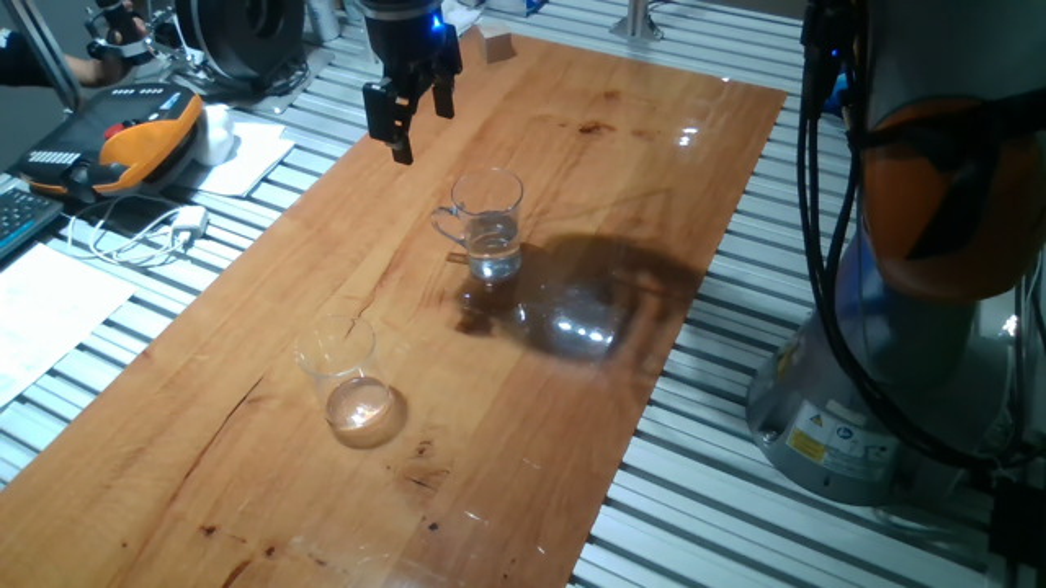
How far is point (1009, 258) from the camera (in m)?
0.48
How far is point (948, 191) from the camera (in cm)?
47.2
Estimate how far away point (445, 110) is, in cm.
85.5
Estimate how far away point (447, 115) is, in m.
0.86
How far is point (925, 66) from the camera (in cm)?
45.9
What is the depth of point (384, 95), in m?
0.72
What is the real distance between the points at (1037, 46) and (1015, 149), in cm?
5.9
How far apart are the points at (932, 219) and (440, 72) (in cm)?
50.1
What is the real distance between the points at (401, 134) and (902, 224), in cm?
47.8
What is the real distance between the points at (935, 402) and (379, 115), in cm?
57.5
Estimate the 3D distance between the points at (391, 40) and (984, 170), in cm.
50.5
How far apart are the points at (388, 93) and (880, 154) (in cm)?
44.3
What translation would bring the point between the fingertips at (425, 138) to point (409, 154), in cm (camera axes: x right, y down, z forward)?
-1.2, 2.6, -4.1
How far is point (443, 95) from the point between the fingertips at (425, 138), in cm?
5.2
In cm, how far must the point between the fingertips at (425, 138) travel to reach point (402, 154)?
5.5
